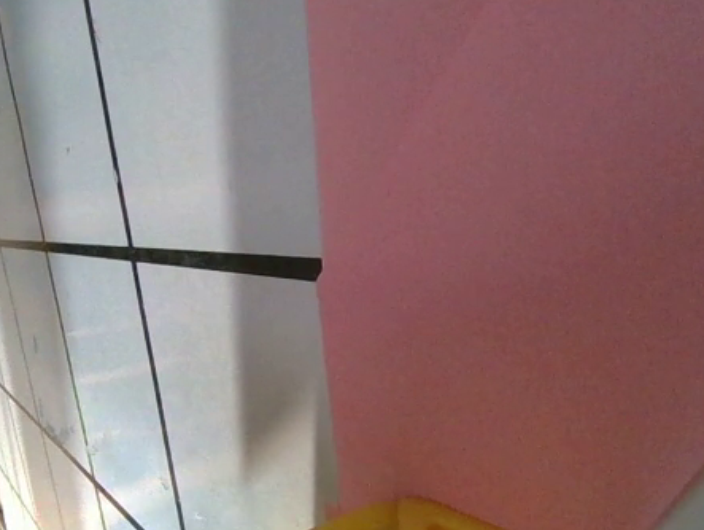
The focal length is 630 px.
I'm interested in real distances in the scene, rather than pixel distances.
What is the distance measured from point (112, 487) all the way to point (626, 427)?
231 mm

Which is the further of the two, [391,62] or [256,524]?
[256,524]

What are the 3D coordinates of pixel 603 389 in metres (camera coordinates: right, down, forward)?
(0.026, 0.013, 0.062)

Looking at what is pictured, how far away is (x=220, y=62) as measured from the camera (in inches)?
4.54

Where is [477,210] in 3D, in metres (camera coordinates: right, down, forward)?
(0.014, -0.006, 0.071)

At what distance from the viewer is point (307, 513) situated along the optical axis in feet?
0.40

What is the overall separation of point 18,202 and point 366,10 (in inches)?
9.47

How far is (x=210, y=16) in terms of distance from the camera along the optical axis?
115 millimetres

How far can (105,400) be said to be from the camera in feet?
0.74

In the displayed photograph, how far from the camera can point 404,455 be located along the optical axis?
0.291 feet

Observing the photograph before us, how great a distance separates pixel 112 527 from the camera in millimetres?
258

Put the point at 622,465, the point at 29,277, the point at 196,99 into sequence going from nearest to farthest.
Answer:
the point at 622,465, the point at 196,99, the point at 29,277

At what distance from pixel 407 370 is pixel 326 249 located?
2.4cm

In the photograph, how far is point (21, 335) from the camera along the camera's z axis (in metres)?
0.34

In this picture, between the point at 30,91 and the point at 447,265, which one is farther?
the point at 30,91

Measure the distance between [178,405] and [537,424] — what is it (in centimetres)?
11.9

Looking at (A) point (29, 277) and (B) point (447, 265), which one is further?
(A) point (29, 277)

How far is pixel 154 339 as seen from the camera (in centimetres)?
17.1

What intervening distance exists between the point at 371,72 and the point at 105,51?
0.10 m

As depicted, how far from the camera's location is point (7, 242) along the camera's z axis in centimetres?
31.5

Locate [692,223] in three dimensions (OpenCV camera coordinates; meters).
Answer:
(0.029, -0.004, 0.053)

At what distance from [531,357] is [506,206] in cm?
1.7

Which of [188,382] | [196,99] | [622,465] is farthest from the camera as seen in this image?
[188,382]
